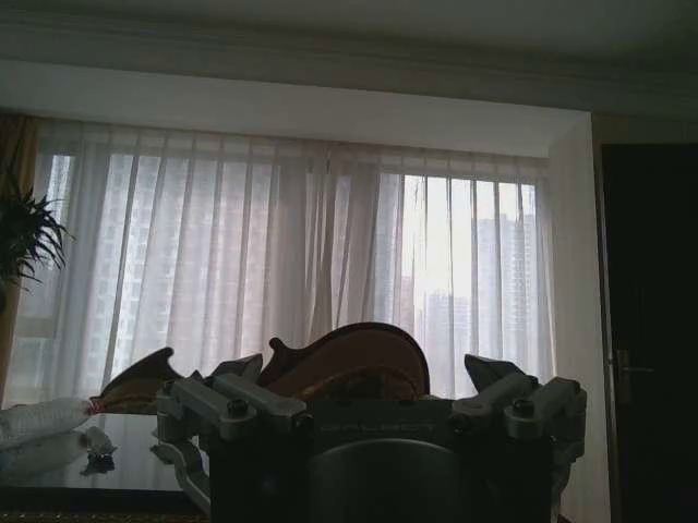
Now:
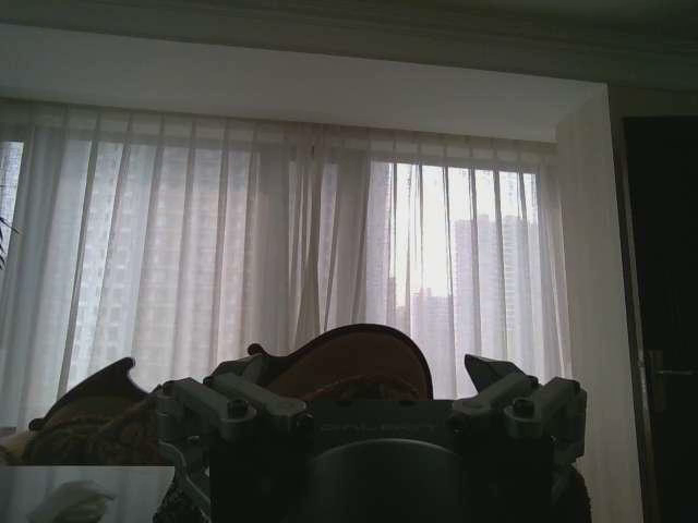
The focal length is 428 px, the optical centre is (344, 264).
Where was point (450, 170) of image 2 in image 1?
[454, 182]
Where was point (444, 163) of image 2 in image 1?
[448, 176]
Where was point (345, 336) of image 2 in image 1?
[352, 333]
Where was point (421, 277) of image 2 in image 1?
[425, 280]
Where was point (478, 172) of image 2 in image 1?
[479, 184]
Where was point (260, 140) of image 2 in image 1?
[280, 154]
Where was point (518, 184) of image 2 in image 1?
[517, 195]
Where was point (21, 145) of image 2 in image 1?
[73, 159]
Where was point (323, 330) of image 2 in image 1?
[335, 327]
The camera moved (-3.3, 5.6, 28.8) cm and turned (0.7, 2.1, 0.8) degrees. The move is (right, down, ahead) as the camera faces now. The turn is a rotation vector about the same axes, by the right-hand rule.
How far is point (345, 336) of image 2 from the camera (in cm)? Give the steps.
Match in image 1: (352, 333)
Lens distortion: small
Corrected for the turn = (352, 333) rotated by (-0.7, -2.1, -0.8) degrees = (337, 338)
Shift in x = 337 - 345 = -8 px, too small to triangulate
Estimated depth ≈ 192.7 cm
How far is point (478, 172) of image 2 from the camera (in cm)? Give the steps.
Match in image 1: (479, 184)
Lens distortion: small
Corrected for the turn = (479, 184) rotated by (-0.7, -2.1, -0.8) degrees = (461, 188)
Shift in x = 461 - 478 = -17 px
Pixels from centre = 461 - 344 = 117 px
Depth = (focal length * move right - pixels from centre * move ahead) / shift = (428 * (-3.3) - 117 * 28.8) / (-17) = (-1412.4 - 3369.6) / (-17) = -4782 / (-17) = 281.3 cm
